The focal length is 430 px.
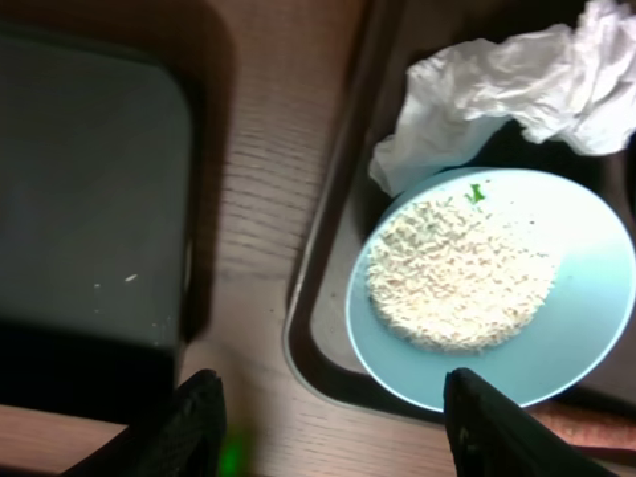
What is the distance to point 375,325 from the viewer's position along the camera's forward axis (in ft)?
0.70

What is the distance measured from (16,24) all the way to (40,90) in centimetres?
2.8

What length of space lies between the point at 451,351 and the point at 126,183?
185 mm

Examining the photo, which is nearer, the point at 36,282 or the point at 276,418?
the point at 36,282

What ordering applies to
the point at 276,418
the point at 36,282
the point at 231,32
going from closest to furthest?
the point at 231,32 < the point at 36,282 < the point at 276,418

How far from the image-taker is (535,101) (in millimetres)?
152

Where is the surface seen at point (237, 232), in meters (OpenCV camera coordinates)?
(-0.041, -0.003, 0.225)

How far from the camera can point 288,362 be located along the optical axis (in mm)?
242

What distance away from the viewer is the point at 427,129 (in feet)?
0.60

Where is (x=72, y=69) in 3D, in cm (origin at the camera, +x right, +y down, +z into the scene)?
(-10.9, -7.5, 19.4)

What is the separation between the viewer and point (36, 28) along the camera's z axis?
19.0cm

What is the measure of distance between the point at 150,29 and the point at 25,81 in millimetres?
63

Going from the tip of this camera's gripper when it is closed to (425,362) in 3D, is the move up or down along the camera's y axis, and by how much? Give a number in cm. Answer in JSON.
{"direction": "down", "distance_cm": 2.9}

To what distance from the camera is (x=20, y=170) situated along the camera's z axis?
214 mm

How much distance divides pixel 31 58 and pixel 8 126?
3.5 cm

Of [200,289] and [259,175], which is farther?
[200,289]

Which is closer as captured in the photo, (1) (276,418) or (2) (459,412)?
(2) (459,412)

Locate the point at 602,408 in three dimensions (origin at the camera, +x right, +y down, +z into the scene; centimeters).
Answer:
(17.5, 10.5, 25.6)

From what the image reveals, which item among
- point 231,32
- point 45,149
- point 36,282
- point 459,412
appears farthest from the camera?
point 36,282

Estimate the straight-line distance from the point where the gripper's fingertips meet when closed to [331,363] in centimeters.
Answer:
16.2

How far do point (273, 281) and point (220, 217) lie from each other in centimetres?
4.5

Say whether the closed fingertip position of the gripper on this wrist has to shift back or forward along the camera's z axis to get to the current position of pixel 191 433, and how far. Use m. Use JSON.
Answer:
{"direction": "back", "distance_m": 0.018}

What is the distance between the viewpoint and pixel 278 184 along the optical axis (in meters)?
0.21

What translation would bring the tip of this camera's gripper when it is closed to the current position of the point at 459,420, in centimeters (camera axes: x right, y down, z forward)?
(2.6, 0.2, -1.1)

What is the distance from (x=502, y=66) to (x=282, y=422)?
0.24 meters

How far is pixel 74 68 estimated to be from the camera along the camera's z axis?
0.635 feet

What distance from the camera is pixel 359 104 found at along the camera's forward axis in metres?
0.19
